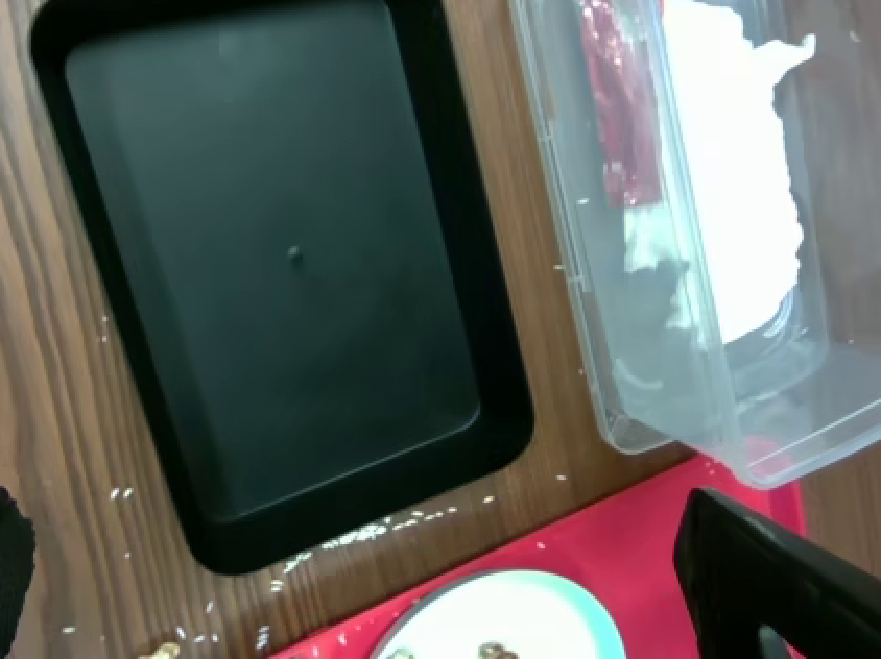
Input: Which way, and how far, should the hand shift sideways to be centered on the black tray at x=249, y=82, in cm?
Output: 5 left
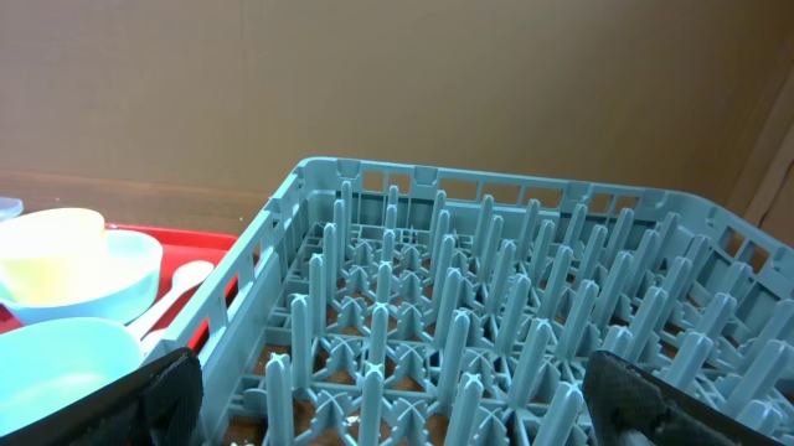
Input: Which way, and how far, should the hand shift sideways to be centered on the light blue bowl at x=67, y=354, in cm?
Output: 23 left
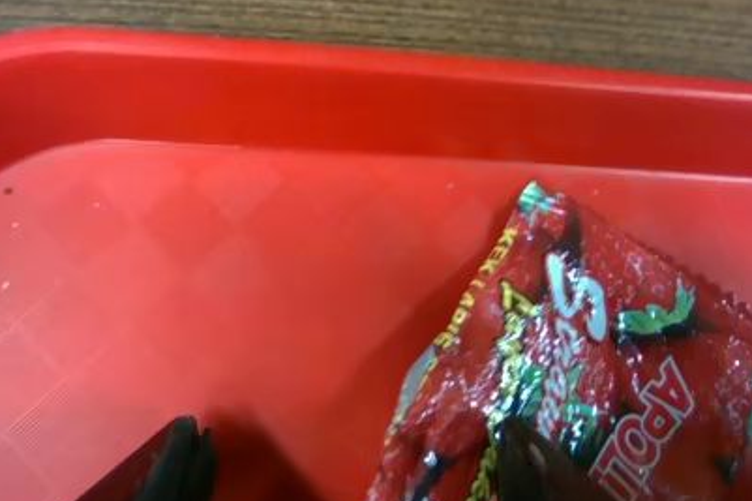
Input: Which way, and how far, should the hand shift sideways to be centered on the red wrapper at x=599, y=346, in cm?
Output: 4 right
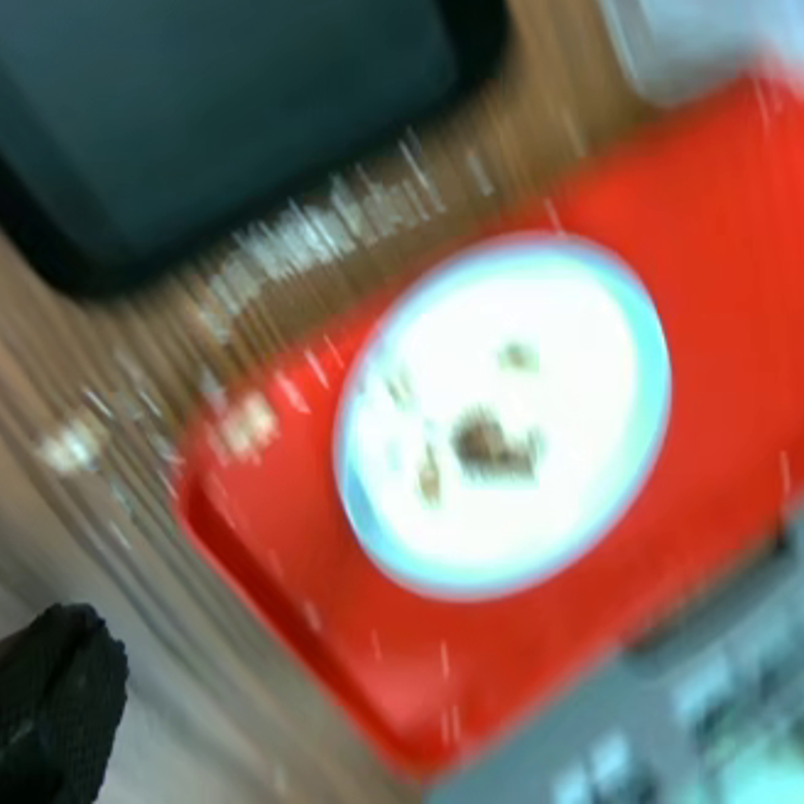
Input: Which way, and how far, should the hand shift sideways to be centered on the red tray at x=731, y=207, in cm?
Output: 12 right
